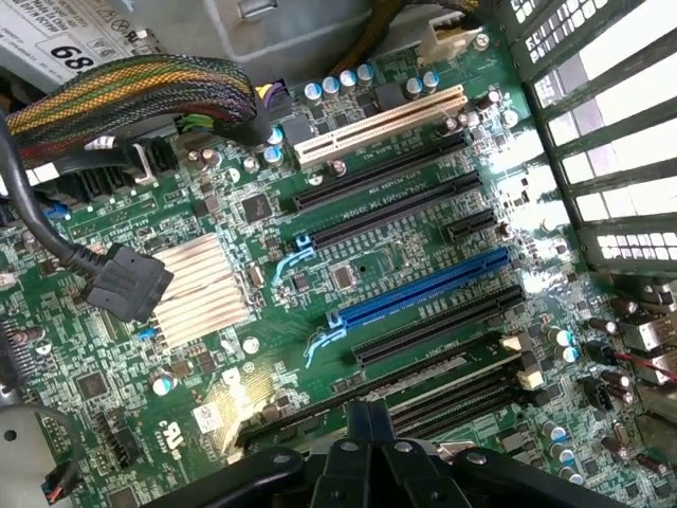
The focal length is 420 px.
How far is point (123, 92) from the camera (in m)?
0.121
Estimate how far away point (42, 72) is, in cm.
14.0
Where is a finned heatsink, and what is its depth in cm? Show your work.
Pixel: (203, 302)
Opposite edges: (174, 247), (207, 333)
Size in the image = √((207 − 174)² + (333 − 247)²) = 92 px
Real size ≈ 4.4 cm
Distance from the camera = focal length × real size ÷ size in the image = 420 × 4.4 ÷ 92 = 20.1 cm
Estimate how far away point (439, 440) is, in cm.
21.5
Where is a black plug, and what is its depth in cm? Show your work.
Pixel: (128, 286)
Opposite edges: (99, 268), (158, 302)
Size in the image = √((158 − 99)² + (302 − 268)²) = 68 px
Real size ≈ 2.4 cm
Distance from the camera = focal length × real size ÷ size in the image = 420 × 2.4 ÷ 68 = 14.8 cm
